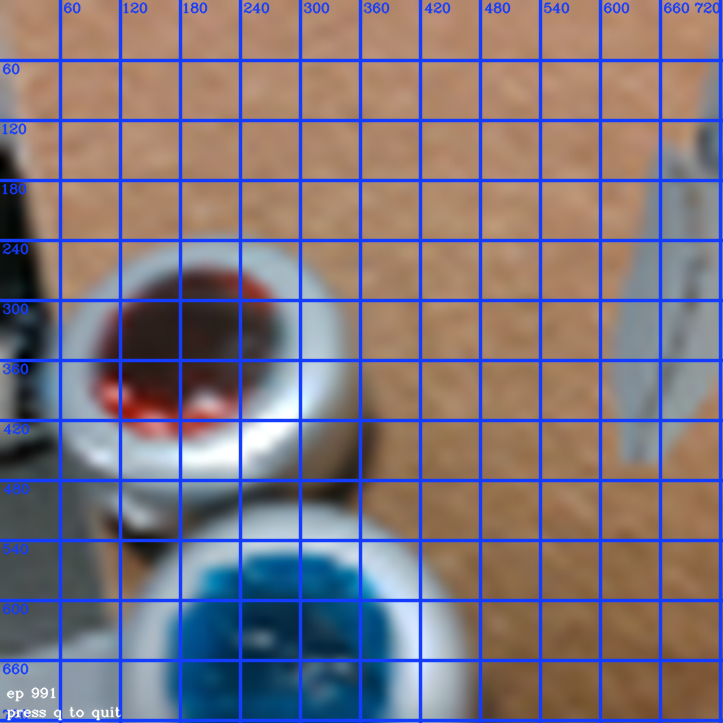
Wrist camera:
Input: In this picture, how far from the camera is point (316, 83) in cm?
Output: Roughly 37.9 cm.
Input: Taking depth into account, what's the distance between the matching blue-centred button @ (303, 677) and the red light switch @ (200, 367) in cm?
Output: 7.2 cm or so.
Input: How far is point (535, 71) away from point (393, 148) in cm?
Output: Close to 4.5 cm.
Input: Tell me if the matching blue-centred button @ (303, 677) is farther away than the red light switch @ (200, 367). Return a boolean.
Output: False
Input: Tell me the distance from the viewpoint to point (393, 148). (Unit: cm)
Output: Roughly 36.1 cm from the viewpoint.
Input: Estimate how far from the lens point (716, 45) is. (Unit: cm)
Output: 36.2 cm or so.
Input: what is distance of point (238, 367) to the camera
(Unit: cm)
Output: Looks like 27.8 cm.
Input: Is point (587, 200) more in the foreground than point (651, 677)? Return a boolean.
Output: False
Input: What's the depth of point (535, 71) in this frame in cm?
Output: 36.8 cm.
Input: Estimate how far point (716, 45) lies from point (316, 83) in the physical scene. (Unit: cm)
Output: Best guess: 10.8 cm.
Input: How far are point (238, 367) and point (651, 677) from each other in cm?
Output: It comes to 10.3 cm.
